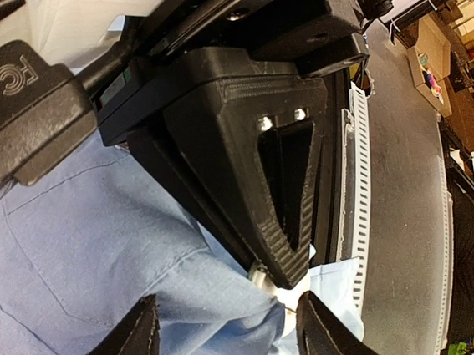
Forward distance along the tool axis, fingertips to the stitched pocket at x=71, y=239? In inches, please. That'd be 0.9 in.
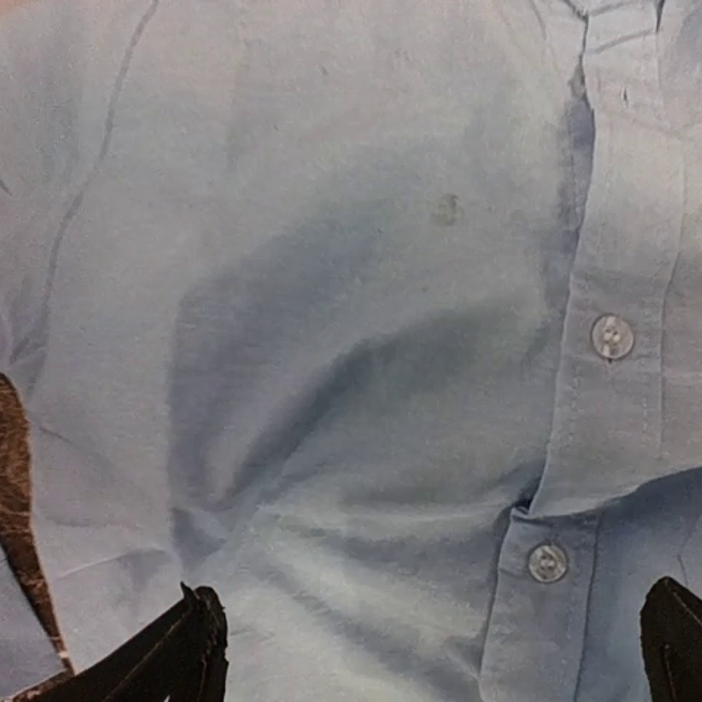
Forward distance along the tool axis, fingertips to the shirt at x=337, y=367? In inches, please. That'd be 2.9 in.
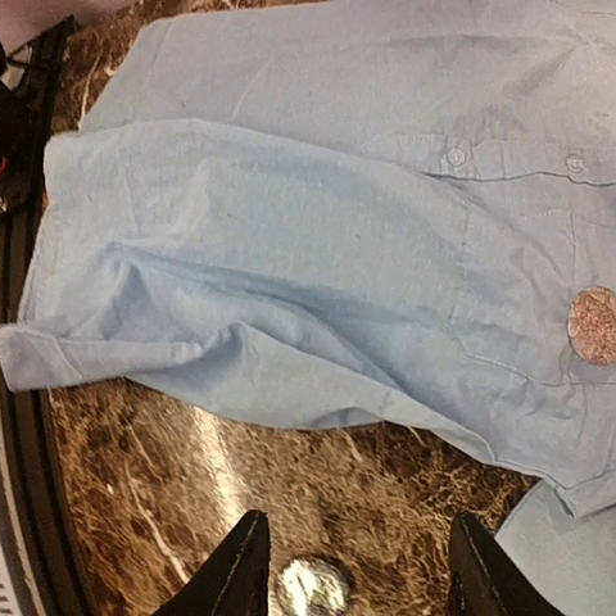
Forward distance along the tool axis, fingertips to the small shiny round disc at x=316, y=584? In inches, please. That'd be 2.5 in.
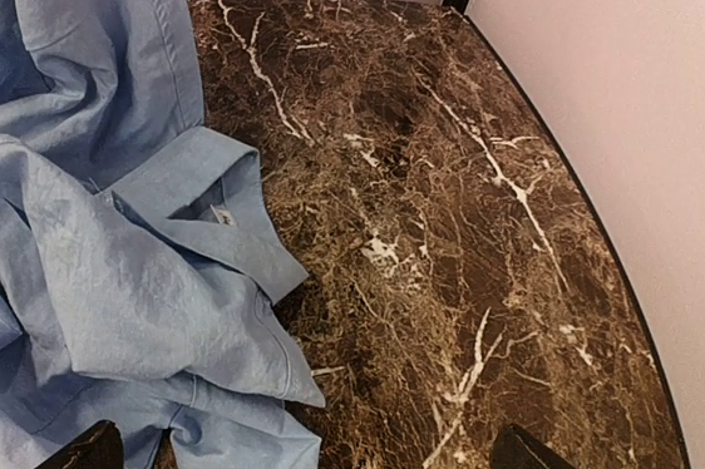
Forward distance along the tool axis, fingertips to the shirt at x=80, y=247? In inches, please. That'd be 3.6 in.
